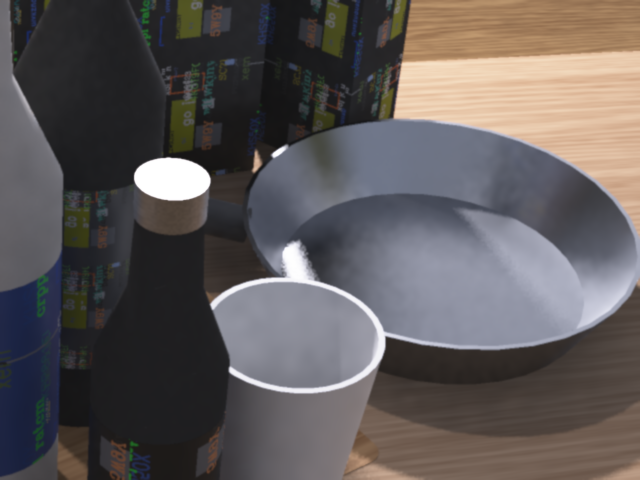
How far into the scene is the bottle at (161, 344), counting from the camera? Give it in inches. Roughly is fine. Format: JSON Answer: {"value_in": 28}
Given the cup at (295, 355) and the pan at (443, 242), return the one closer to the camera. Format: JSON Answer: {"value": "cup"}
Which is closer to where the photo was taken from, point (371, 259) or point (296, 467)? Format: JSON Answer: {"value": "point (296, 467)"}
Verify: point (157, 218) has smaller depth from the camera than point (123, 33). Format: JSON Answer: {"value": true}
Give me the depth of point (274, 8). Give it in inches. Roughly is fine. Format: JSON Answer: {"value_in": 43}
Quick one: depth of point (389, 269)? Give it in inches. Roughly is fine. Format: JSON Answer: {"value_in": 41}
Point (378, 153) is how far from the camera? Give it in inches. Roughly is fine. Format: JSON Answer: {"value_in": 43}
